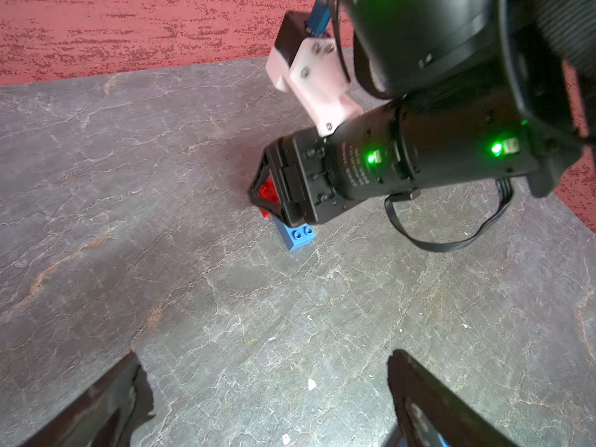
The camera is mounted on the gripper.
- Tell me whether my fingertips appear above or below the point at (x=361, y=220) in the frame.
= Below
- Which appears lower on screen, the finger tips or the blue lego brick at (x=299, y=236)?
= The finger tips
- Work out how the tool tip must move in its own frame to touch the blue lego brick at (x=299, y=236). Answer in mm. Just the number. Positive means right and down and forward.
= 40, 62, 196
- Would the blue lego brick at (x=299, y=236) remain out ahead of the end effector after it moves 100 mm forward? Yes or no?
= Yes
